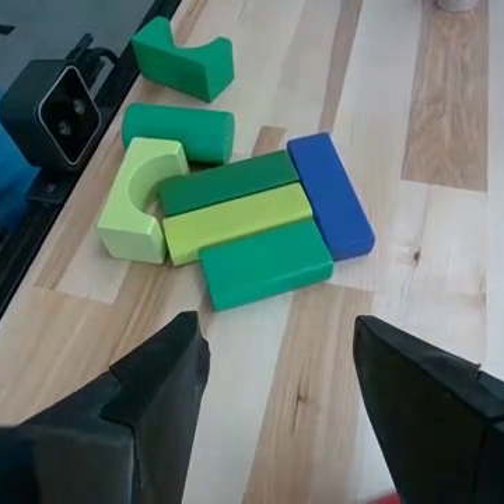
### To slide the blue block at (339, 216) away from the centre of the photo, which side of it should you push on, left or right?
Left

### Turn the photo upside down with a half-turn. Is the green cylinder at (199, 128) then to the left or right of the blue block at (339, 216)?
Right

